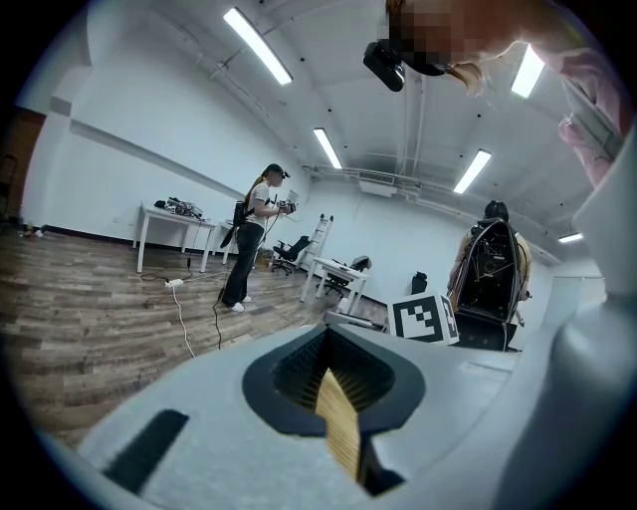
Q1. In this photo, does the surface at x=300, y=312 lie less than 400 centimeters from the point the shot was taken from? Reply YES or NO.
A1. YES

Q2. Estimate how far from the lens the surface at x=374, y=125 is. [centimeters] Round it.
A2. ~217 centimeters

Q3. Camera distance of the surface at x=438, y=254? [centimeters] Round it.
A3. ~315 centimeters

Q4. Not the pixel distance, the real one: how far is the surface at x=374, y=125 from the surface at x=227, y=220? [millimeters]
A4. ~3452 millimeters

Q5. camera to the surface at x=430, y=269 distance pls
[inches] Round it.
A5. ~126 inches

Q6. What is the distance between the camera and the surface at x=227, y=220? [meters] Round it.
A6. ~2.82 meters

